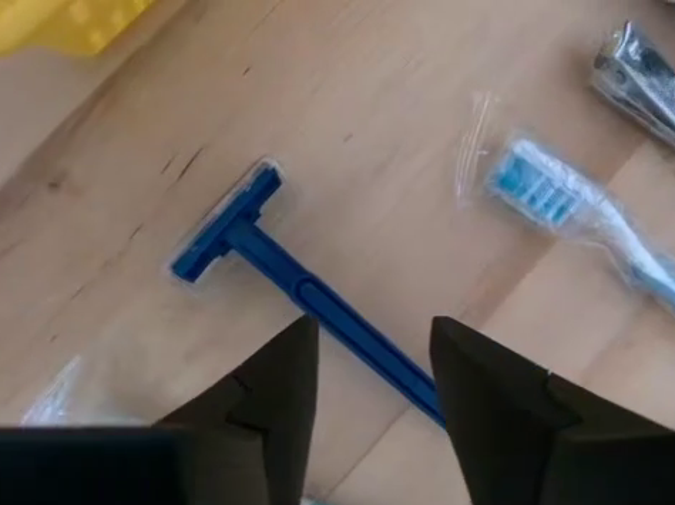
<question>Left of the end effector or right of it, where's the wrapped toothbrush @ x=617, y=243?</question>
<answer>I'd say right.</answer>
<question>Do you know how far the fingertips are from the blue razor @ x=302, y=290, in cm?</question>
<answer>The blue razor @ x=302, y=290 is 3.3 centimeters away.</answer>
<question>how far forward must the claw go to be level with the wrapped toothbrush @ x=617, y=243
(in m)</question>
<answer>Estimated 0.063 meters.</answer>
